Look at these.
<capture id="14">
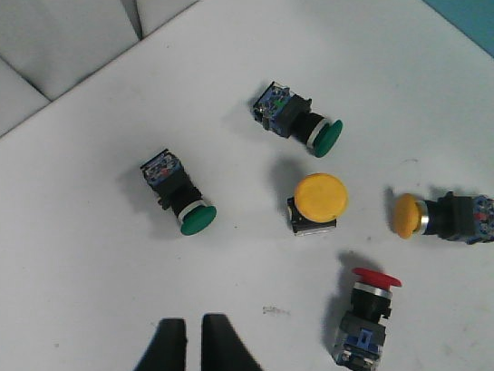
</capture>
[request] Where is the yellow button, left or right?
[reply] right
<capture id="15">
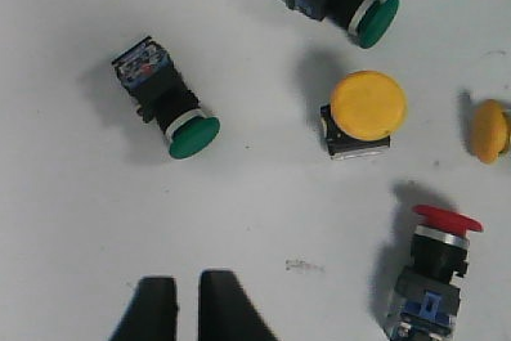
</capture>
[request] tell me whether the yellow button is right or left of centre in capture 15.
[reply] right
